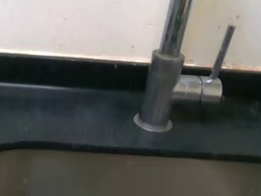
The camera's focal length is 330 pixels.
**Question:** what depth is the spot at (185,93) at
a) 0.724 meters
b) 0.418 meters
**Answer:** b)

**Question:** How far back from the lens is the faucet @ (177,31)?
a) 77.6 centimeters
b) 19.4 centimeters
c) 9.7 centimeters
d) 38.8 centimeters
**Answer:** d)

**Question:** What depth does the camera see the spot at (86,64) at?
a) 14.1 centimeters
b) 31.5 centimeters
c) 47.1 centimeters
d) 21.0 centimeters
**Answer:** c)

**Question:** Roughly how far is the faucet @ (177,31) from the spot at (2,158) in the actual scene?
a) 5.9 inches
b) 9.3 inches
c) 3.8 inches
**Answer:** b)

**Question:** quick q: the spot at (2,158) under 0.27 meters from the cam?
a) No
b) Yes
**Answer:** a)

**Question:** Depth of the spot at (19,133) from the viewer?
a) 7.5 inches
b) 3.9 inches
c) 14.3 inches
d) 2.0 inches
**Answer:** c)

